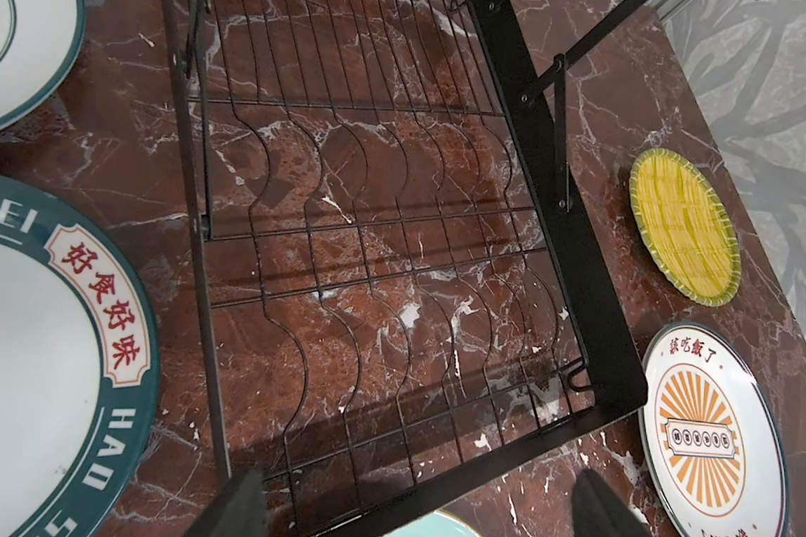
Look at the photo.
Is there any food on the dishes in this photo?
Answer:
No, none is visible.
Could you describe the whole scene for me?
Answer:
An empty black metal rack with wavy wires sits on a reddish-brown, marble-patterned surface with white veins. Around it are several plates, including a white one with a dark teal rim and Chinese characters, another with an orange sunburst design, and a small yellow oval item with a green edge. Dark, blurry gripper tips show at the bottom edge, and a grey-white surface with a branch-like pattern is in the upper right.
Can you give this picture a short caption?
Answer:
Empty black rack among plates on reddish-brown marble
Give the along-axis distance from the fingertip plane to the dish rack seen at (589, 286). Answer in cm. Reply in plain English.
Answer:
The fingertips would draw even with the dish rack seen at (589, 286) after a forward move of 26 cm.
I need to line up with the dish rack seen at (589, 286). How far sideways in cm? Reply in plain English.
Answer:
To line the gripper up with the dish rack seen at (589, 286), it needs to move 13 cm to the right.
